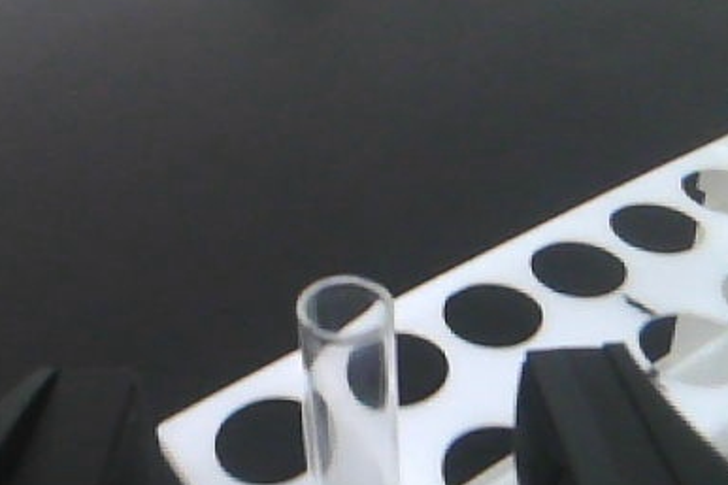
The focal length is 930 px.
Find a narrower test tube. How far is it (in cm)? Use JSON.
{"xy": [346, 314], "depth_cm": 15.1}
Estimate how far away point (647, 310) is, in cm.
21.6
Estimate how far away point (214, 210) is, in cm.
42.3
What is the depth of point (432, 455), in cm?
18.5
